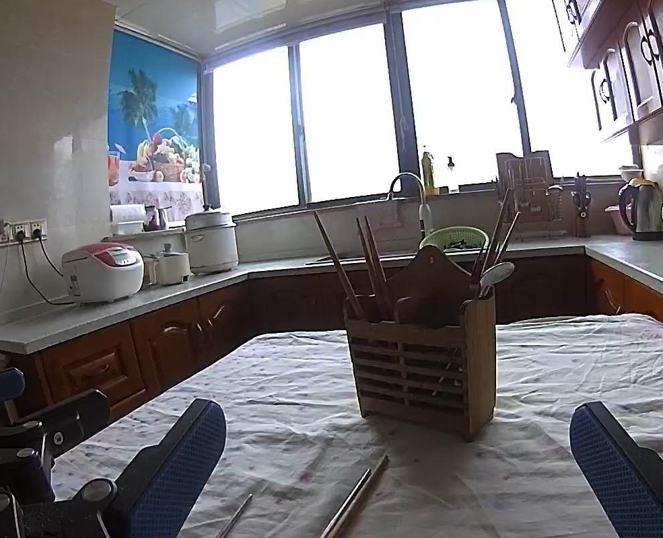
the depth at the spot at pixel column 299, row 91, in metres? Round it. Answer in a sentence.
Looking through the camera, the spot at pixel column 299, row 91 is about 2.5 m away.
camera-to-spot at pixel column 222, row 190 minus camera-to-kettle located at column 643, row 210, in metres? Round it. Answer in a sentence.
Along the optical axis, the spot at pixel column 222, row 190 is offset behind the kettle located at column 643, row 210 by 1.5 m.
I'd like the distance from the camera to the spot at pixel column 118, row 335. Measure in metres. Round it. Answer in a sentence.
Looking through the camera, the spot at pixel column 118, row 335 is about 1.2 m away.
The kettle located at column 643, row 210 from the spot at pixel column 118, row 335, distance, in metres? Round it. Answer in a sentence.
The actual distance between the kettle located at column 643, row 210 and the spot at pixel column 118, row 335 is close to 1.9 m.
